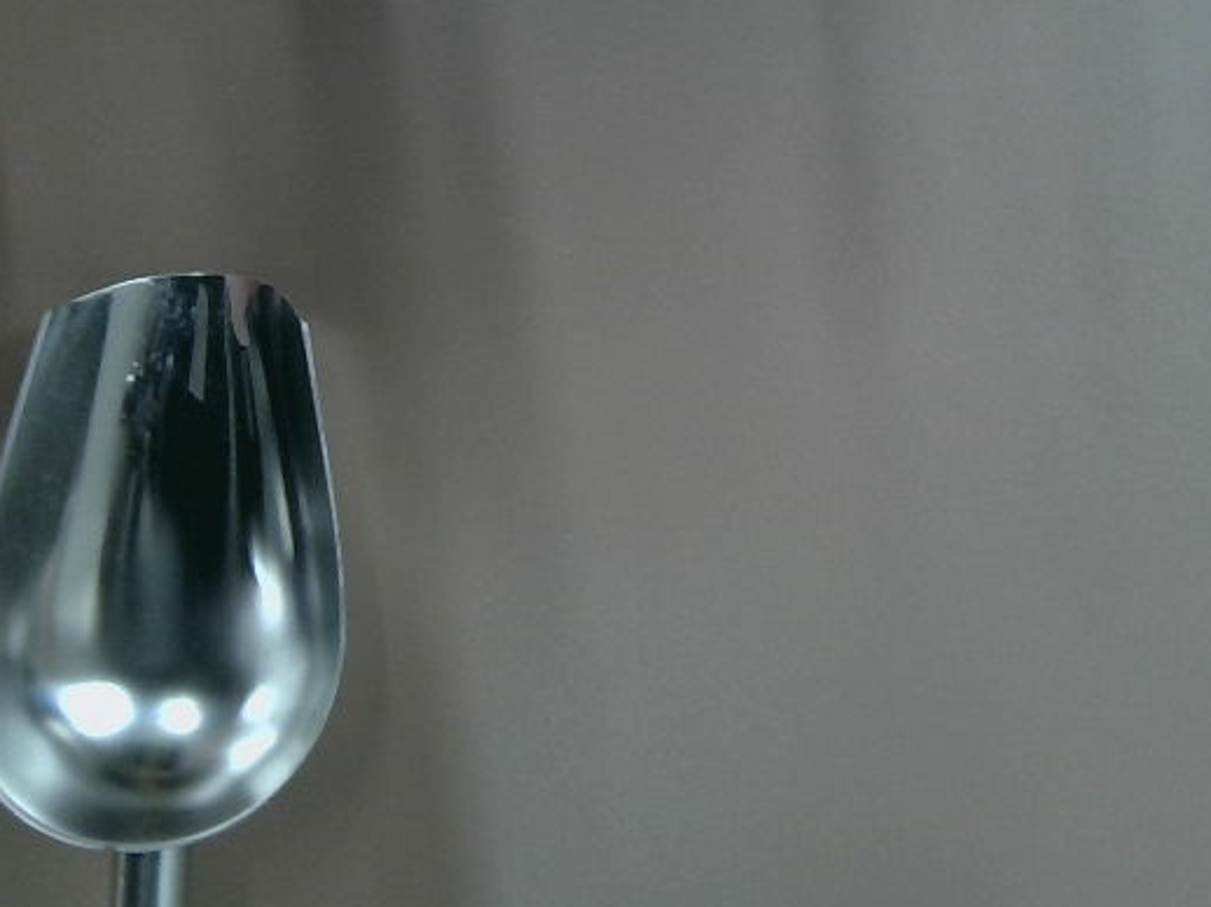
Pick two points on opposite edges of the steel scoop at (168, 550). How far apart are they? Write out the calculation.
Actual size: about 15.1 cm
Edge pixels: (105, 847), (228, 276)
Apparent size = sqrt((228 - 105)^2 + (847 - 276)^2) = 584 px
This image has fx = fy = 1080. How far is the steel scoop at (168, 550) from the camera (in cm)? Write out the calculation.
Distance = focal length * actual size / apparent size = 1080 * 15.1 / 584 = 27.9 cm
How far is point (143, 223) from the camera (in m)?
0.310
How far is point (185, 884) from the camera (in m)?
0.284
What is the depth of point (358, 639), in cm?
31.9
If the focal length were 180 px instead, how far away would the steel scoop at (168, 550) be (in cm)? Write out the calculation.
Distance = focal length * actual size / apparent size = 180 * 15.1 / 584 = 4.7 cm
